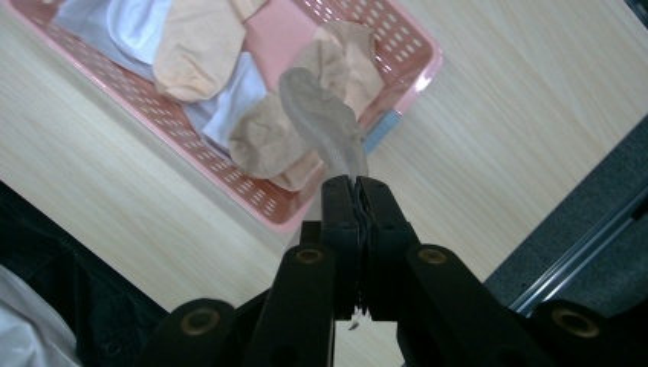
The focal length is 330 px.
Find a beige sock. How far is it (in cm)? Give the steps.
Location: (204, 32)
Opposite edges: (163, 25), (236, 57)
Apparent size = sqrt((236 - 163)^2 + (57 - 25)^2) = 80 px
Real size: about 8.0 cm
Depth = focal length * real size / apparent size = 330 * 8.0 / 80 = 33.0 cm
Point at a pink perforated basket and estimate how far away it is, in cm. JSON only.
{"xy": [408, 52], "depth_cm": 31.2}
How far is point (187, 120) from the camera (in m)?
0.341
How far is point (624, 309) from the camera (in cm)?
113.7
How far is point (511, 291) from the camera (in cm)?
110.2
